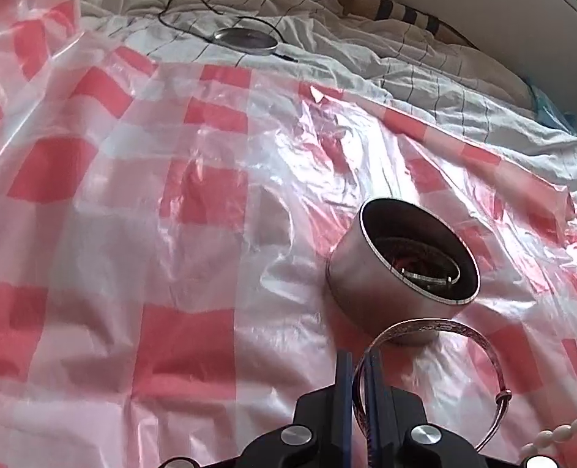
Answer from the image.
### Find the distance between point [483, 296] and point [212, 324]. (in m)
0.215 m

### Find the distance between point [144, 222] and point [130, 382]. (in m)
0.092 m

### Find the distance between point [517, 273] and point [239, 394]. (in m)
0.253 m

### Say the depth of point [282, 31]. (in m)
0.607 m

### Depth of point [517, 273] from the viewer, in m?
0.283 m

